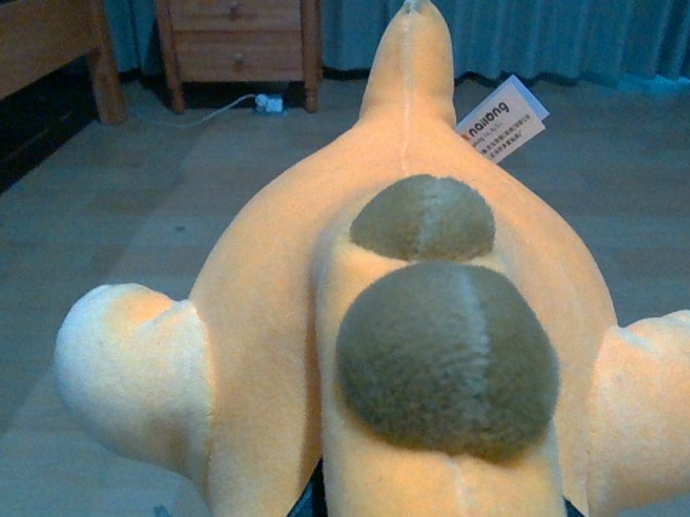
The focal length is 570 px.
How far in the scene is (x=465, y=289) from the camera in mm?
67

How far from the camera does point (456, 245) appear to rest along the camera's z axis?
7.3cm

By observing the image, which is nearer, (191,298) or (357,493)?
(357,493)

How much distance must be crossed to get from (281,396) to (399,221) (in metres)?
0.061

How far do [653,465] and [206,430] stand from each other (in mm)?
103

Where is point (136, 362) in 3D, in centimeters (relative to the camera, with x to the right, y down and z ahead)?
(-5.0, 2.5, 13.7)

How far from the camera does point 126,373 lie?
0.447 feet

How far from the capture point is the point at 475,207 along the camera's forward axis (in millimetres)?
78

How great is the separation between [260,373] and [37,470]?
746mm

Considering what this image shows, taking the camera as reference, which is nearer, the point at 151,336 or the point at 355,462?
the point at 355,462

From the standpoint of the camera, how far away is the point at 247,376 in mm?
126

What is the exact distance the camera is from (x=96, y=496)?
0.696m

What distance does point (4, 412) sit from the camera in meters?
0.800

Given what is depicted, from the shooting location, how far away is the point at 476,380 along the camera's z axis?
6.1cm

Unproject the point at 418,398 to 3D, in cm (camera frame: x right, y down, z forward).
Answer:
(0.8, 1.5, 6.2)

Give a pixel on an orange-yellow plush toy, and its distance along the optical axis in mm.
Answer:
(401, 325), 65 mm

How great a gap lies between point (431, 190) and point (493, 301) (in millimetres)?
18
